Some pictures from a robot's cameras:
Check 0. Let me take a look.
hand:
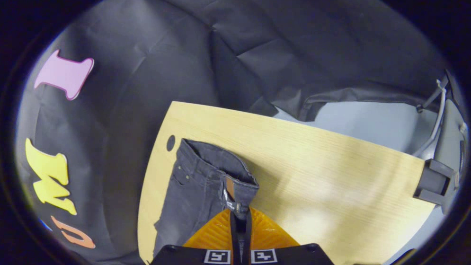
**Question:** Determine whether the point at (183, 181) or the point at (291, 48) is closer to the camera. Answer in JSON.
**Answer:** {"value": "point at (183, 181)"}

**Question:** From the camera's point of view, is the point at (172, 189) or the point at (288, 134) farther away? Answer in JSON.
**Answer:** {"value": "point at (172, 189)"}

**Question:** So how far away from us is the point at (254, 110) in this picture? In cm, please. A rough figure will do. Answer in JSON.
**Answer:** {"value_cm": 102}

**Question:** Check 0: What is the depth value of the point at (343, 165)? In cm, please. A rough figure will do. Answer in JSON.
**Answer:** {"value_cm": 13}

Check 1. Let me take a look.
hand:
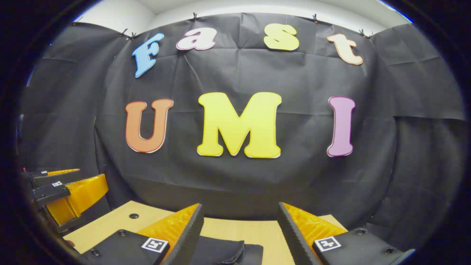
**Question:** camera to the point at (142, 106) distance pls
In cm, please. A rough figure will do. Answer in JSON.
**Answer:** {"value_cm": 63}

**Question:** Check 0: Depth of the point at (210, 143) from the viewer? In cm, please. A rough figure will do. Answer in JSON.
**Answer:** {"value_cm": 30}

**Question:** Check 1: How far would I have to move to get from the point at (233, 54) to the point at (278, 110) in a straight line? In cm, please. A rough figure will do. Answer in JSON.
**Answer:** {"value_cm": 38}

